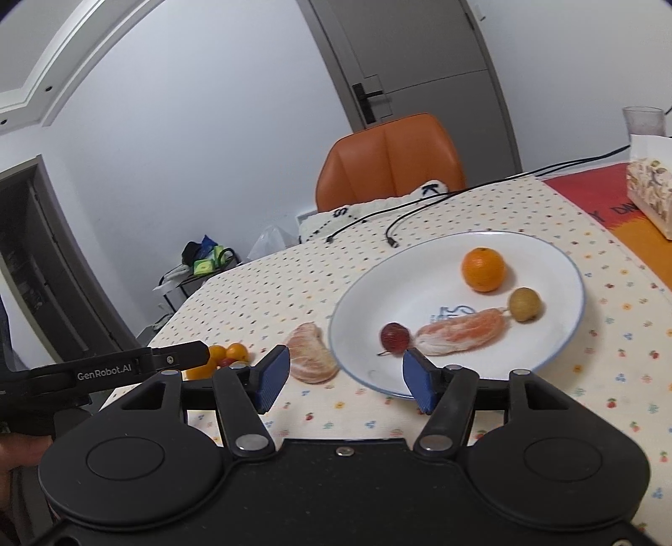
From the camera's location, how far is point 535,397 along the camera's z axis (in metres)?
0.073

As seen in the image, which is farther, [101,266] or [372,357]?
[101,266]

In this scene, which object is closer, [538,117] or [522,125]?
[538,117]

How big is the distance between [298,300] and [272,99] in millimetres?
1576

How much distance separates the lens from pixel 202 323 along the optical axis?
1.534ft

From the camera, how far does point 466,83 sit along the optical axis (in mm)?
1381

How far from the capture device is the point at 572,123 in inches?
33.38

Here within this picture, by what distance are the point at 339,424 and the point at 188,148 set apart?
6.646 ft

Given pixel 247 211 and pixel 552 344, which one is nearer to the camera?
pixel 552 344

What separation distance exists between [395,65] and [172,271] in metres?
1.937

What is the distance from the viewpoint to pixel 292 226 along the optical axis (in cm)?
191.1

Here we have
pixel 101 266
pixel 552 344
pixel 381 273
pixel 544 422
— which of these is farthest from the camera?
pixel 101 266

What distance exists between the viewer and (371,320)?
0.930 feet

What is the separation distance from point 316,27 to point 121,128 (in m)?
1.513

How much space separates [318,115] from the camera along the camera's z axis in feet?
5.172

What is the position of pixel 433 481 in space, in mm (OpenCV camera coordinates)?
(16, 36, 46)

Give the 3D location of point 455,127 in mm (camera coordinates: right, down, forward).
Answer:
(610, -831, 1516)

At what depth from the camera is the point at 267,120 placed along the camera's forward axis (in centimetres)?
160.9

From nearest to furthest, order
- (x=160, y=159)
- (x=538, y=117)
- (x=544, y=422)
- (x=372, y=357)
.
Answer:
(x=544, y=422), (x=372, y=357), (x=538, y=117), (x=160, y=159)

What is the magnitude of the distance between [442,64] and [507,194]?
137.4 cm

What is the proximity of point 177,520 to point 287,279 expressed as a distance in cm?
46.4

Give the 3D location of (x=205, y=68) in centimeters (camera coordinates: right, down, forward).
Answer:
(-85.0, -126.4, 144.8)

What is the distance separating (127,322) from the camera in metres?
2.351
